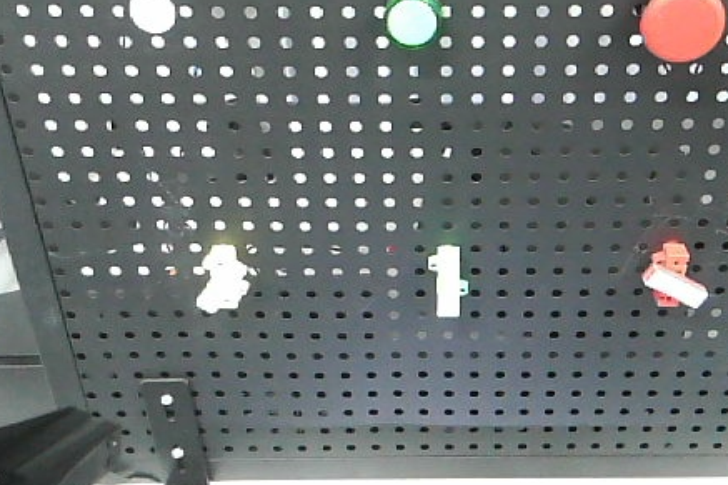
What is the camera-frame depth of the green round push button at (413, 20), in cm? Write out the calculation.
Physical size ≈ 3.0 cm
Opposite edges: (383, 20), (443, 20)
Apparent size = 443 − 383 = 60 px
Focal length ≈ 820 px
Distance from the camera = focal length × physical size ÷ apparent size = 820 × 3.0 ÷ 60 = 41.0 cm
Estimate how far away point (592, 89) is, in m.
0.42
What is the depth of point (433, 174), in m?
0.44
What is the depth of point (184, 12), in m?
0.40
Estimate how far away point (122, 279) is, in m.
0.48
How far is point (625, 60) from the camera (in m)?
0.41
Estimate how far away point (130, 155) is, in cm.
43.9
